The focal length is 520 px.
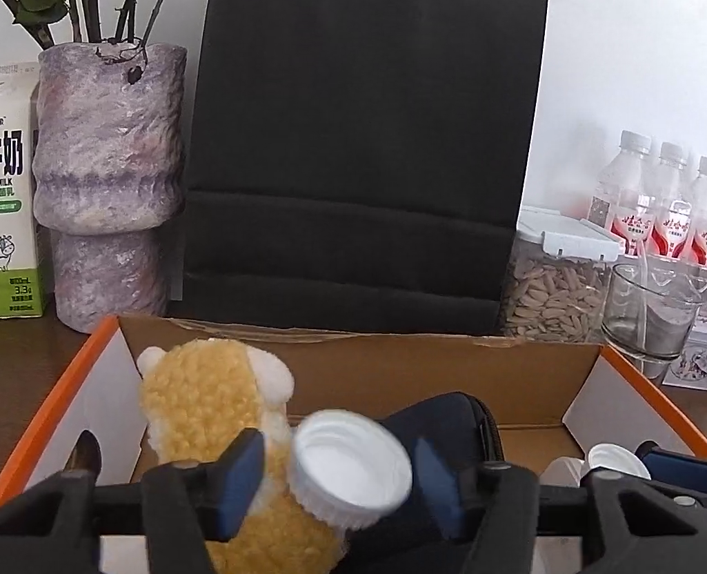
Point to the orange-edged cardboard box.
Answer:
(525,361)

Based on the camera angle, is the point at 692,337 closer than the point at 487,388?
No

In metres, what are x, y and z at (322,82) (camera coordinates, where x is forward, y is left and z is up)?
(0.354, 0.022, 0.149)

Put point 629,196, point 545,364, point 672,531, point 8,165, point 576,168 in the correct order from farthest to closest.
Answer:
point 576,168
point 629,196
point 8,165
point 545,364
point 672,531

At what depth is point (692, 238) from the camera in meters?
0.48

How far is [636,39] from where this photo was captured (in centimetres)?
44.9

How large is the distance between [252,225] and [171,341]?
0.400ft

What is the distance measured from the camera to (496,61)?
1.134 ft

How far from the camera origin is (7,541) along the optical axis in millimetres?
58

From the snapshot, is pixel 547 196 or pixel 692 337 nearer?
pixel 692 337

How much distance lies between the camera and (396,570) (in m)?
0.17

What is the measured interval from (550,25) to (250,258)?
371mm

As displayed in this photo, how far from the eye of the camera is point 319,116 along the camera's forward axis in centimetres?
36.2

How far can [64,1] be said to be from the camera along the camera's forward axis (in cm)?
30.7

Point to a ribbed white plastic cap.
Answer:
(351, 478)

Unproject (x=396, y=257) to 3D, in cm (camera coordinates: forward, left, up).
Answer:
(39.9, -3.3, 2.3)

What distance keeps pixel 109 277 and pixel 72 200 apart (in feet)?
0.24

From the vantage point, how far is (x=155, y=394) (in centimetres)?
17.6

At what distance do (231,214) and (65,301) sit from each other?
0.17 metres
